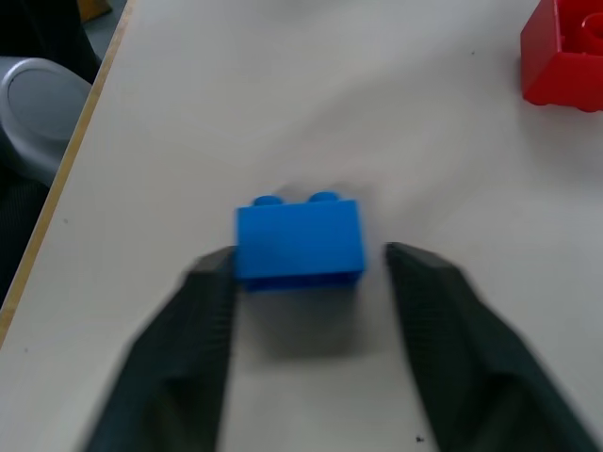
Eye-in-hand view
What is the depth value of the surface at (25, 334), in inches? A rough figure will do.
Close to 4 in.
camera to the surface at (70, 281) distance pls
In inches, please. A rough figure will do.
Around 4 in.
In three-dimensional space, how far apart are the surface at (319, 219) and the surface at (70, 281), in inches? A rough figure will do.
~3 in
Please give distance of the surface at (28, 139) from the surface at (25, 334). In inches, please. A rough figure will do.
roughly 8 in
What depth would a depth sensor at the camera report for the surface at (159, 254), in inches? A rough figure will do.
Roughly 4 in from the viewpoint.
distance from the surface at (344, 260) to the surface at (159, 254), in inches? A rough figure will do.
About 2 in.
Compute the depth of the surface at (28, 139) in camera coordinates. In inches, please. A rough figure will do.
10 in or so.
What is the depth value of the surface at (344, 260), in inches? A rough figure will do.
Roughly 4 in.
